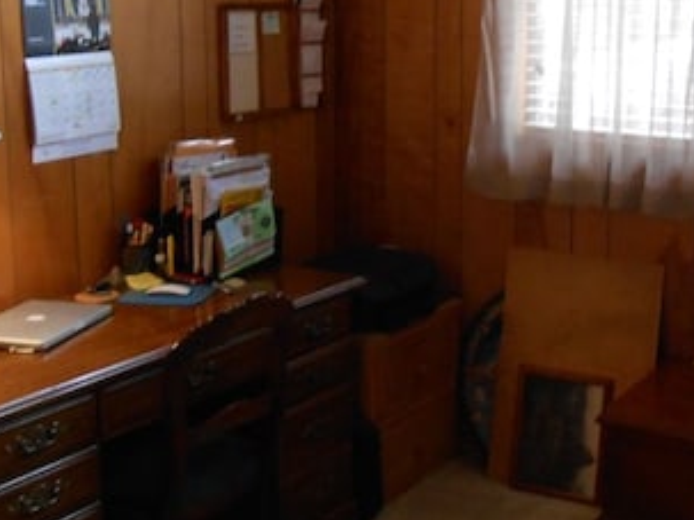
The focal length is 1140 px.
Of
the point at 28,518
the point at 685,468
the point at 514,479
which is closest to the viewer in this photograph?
the point at 28,518

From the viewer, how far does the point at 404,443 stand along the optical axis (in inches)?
138

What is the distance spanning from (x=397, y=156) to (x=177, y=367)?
1559 millimetres

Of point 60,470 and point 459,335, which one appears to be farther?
point 459,335

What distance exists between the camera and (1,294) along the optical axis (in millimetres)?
2905

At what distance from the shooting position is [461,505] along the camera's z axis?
11.2 feet

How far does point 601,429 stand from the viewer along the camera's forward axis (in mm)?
3109

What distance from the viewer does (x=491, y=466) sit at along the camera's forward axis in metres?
3.58

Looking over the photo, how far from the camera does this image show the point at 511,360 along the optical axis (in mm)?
3522

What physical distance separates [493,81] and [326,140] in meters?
0.71

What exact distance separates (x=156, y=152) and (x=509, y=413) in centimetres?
131

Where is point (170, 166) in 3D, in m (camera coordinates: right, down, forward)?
(-0.47, -0.26, 3.14)

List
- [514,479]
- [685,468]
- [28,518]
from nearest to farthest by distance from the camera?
[28,518] < [685,468] < [514,479]

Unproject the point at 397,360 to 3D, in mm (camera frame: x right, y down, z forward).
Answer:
(151, 294, 3391)

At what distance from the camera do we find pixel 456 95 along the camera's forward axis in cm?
359

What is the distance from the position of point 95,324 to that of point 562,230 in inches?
56.8

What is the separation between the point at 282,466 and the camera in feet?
9.91

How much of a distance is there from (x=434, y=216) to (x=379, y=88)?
1.52 feet

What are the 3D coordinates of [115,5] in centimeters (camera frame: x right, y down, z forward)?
(-61, -67, 306)

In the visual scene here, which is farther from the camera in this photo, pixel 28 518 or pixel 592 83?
pixel 592 83

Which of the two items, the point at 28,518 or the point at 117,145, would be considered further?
the point at 117,145

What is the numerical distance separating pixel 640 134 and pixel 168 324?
140 cm

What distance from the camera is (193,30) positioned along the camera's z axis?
129 inches
